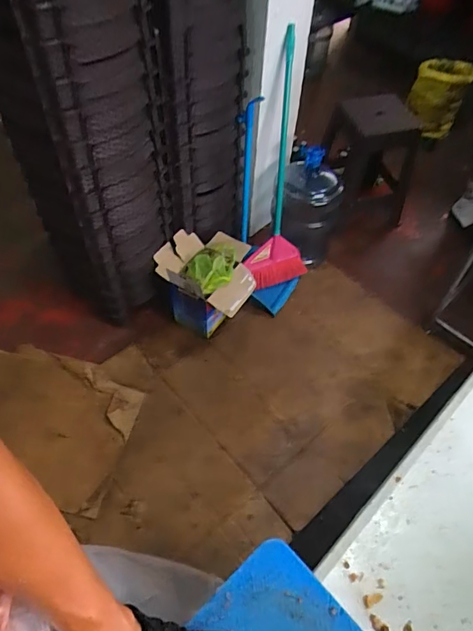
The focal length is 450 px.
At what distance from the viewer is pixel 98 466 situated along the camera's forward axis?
134.2cm

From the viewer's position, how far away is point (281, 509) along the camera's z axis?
4.187 feet

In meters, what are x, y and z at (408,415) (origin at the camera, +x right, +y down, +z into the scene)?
(0.556, 0.325, 1.445)

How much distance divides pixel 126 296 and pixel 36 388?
1.433 feet

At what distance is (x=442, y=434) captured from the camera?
702 millimetres

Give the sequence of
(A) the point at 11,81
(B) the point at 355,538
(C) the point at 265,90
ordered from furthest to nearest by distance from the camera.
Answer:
(C) the point at 265,90, (A) the point at 11,81, (B) the point at 355,538

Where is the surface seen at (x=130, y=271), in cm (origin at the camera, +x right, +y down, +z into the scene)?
(-37.3, -15.4, 157.8)

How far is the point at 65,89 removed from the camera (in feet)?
3.171

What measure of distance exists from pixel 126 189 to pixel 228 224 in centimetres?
54.4

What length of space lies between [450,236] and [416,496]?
1581mm

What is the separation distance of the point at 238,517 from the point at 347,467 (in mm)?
358

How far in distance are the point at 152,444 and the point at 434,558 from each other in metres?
0.957

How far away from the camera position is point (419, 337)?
1603 mm

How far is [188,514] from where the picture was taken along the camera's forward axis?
1.274 metres

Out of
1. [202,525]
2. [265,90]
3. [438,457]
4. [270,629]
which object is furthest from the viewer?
[265,90]

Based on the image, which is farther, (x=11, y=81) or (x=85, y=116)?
(x=85, y=116)

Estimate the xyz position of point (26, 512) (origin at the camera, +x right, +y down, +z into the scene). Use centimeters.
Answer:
(-16.6, 15.5, 35.2)

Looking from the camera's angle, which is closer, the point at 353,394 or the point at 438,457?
the point at 438,457

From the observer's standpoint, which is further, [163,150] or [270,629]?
[163,150]

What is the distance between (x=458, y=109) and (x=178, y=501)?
6.945 feet

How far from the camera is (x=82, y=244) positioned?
4.478 feet

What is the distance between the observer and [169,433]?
142.0cm

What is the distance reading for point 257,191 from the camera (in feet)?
5.736
